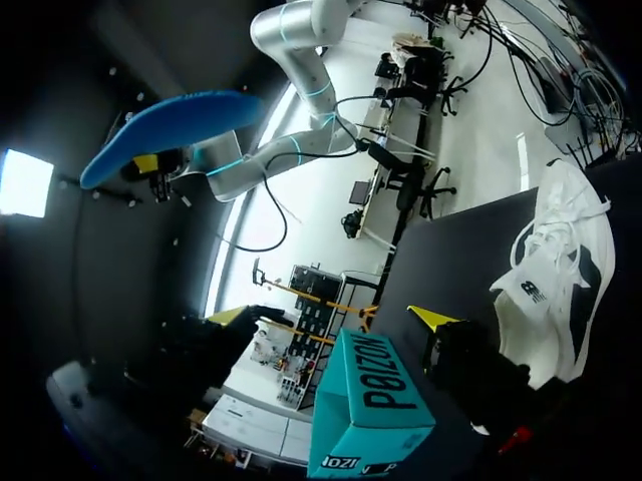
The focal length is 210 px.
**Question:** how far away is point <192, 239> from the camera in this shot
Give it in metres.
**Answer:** 3.1

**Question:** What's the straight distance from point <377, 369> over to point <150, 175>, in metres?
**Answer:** 0.6

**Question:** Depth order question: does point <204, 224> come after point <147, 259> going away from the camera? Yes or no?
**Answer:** yes

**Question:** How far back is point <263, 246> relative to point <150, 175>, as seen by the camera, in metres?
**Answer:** 3.0

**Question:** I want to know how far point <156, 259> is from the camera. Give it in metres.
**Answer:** 2.5

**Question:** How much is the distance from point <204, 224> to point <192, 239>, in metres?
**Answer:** 0.3

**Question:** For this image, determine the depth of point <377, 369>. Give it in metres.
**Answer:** 0.4

